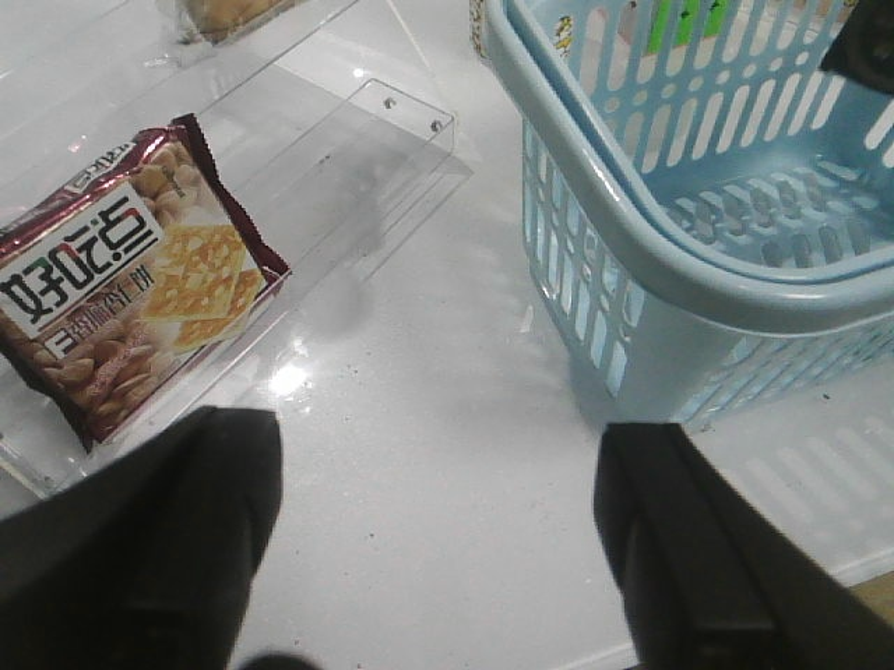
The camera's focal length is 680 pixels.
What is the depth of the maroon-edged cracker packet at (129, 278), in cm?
33.6
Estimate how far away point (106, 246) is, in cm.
33.3
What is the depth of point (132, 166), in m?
0.336
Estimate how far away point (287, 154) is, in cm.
52.2
